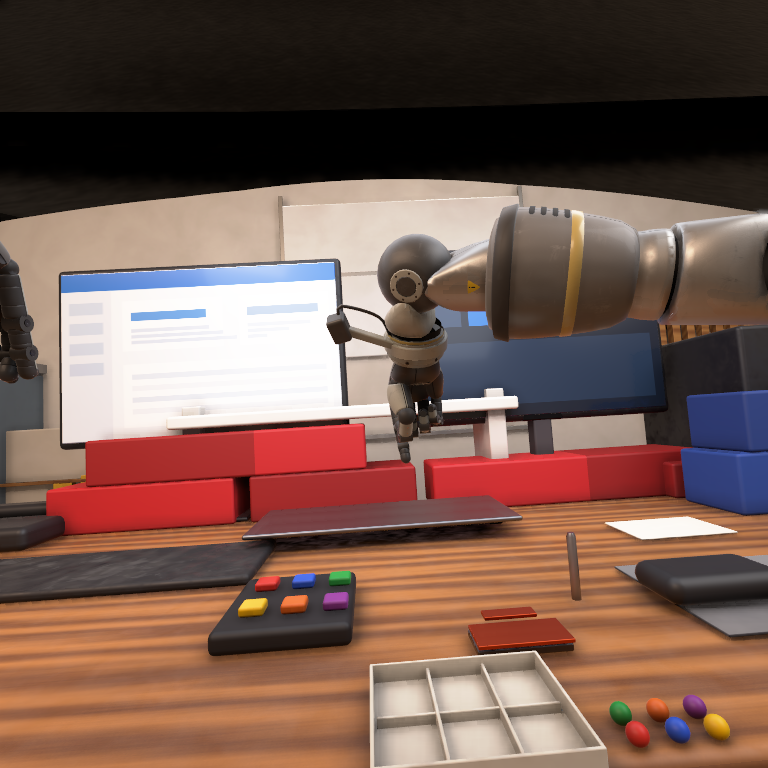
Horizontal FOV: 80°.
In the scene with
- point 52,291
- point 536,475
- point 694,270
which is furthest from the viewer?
point 52,291

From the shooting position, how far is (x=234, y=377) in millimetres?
1286

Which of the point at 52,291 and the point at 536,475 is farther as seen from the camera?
the point at 52,291

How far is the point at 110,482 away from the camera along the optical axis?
3.849 ft

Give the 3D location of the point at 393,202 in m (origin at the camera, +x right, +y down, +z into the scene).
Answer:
(0.055, -1.054, 2.629)

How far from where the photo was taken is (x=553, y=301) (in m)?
0.354

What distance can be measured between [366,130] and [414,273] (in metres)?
0.385

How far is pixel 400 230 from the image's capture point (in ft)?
8.587

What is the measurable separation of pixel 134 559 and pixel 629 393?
129.1 cm

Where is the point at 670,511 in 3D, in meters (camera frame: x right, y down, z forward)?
(0.649, 0.289, 1.026)

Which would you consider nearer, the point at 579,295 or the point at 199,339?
the point at 579,295

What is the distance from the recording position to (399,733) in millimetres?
354

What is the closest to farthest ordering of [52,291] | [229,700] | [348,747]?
[348,747], [229,700], [52,291]

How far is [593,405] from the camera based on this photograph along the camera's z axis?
1.294 metres

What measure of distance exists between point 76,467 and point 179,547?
1.732m

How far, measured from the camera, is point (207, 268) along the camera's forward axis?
4.292ft

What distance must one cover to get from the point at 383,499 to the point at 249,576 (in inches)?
20.39

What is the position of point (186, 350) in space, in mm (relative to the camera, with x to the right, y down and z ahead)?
(-561, -95, 1287)

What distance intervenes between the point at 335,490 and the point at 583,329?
0.926 metres

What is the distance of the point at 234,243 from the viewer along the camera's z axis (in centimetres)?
261.7

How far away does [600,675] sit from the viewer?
1.380 ft

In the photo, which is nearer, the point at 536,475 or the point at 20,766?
the point at 20,766

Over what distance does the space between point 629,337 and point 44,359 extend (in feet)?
9.440
